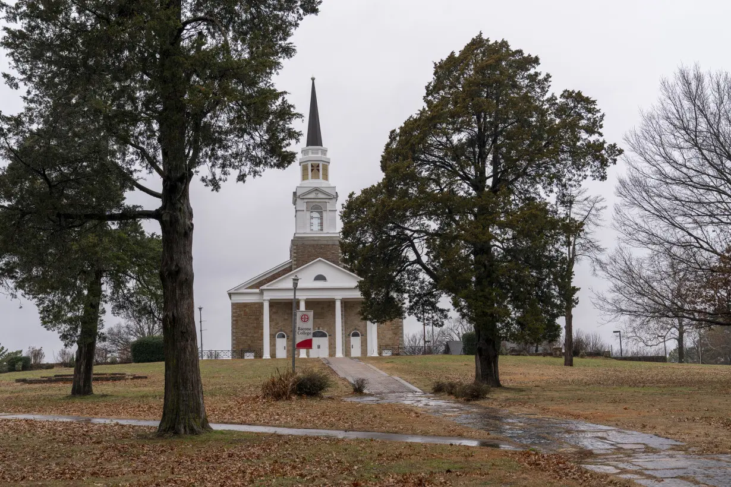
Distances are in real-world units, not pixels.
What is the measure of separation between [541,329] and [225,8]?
520 inches

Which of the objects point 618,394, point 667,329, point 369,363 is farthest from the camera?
point 369,363

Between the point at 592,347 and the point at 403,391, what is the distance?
200ft

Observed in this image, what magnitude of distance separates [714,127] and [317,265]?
3258 cm

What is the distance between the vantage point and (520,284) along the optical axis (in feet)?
71.7

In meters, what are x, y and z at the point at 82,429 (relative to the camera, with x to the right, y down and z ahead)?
(-5.76, 3.79, 14.10)

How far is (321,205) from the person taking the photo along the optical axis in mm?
57625

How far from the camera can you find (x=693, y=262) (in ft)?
78.2

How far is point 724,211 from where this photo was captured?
77.4ft

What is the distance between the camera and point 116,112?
38.9ft

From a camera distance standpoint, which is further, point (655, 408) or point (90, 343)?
point (90, 343)

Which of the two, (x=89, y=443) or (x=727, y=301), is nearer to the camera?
(x=89, y=443)

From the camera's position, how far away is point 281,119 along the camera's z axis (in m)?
12.9

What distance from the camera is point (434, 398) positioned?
68.1ft

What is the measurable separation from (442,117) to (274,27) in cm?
969

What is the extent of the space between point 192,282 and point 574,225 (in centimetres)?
1345

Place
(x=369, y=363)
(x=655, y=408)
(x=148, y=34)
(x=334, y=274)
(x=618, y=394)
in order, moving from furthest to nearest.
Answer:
(x=334, y=274) > (x=369, y=363) > (x=618, y=394) > (x=655, y=408) > (x=148, y=34)

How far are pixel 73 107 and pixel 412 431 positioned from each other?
866 cm

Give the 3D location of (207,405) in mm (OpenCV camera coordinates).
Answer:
(-4412, 4528, 19328)

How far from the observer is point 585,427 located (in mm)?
13109

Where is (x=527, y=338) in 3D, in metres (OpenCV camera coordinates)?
(5.02, 2.96, 21.52)

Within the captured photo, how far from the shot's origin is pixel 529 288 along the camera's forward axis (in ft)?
72.3

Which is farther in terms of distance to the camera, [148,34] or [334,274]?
[334,274]
